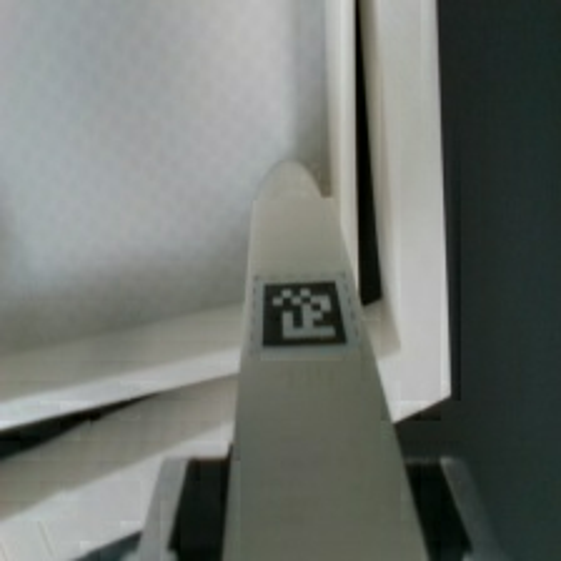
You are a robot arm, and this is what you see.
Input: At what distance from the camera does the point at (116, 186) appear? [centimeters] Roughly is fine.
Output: It's about 18 cm away.
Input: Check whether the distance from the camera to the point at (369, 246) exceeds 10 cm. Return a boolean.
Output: True
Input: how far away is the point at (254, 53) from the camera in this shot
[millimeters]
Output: Around 167 mm.
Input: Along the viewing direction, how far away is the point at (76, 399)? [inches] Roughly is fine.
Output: Roughly 7 in.
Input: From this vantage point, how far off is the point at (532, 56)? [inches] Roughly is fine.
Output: Around 7 in.
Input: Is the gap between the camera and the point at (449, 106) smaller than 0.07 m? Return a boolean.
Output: False
